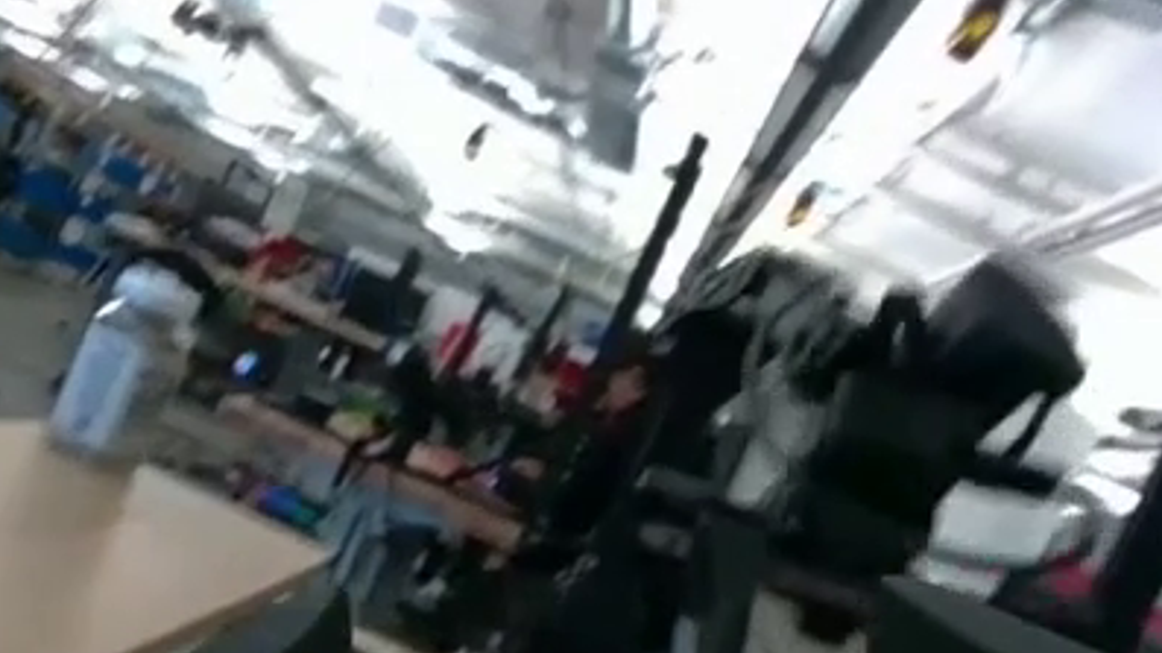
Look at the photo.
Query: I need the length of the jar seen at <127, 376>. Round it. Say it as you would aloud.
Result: Four inches.
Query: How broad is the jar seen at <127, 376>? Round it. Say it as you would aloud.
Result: Two inches.
